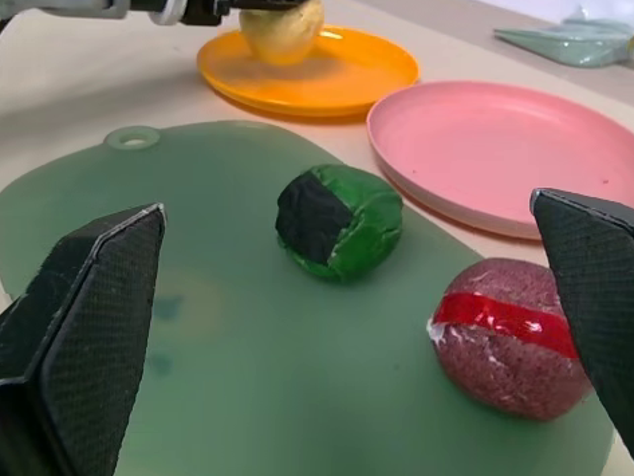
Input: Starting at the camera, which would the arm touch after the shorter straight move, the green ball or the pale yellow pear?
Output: the green ball
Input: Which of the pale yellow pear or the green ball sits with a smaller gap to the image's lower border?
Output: the green ball
